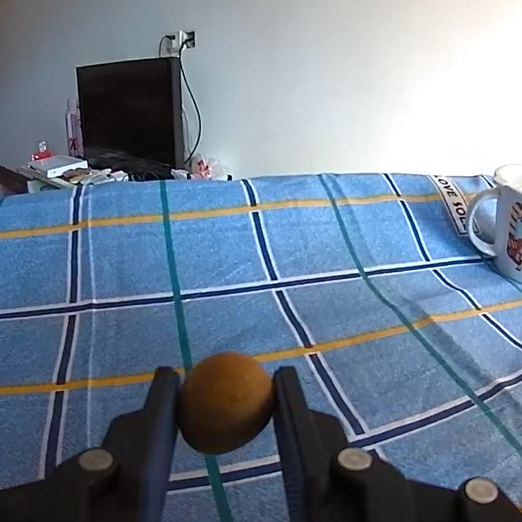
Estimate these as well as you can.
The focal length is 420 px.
- Moving straight at a fixed speed, which of the television at [131, 104] or the small brownish-yellow fruit at [228, 391] would take the camera fewer seconds to touch?
[A] the small brownish-yellow fruit
[B] the television
- [A] the small brownish-yellow fruit
- Would choosing the small brownish-yellow fruit at [228, 391] be an error if the request was for whichever of the small brownish-yellow fruit at [228, 391] and the television at [131, 104] is further left in the image?
[A] no
[B] yes
- [B] yes
- For someone standing behind the camera and looking the same way, is the blue checked cloth at [4, 329] to their left or right?
[A] left
[B] right
- [A] left
- Which would a vertical shutter slit moving right-to-left across the frame expose last, the small brownish-yellow fruit at [228, 391] or the television at [131, 104]?
[A] the small brownish-yellow fruit
[B] the television
- [B] the television
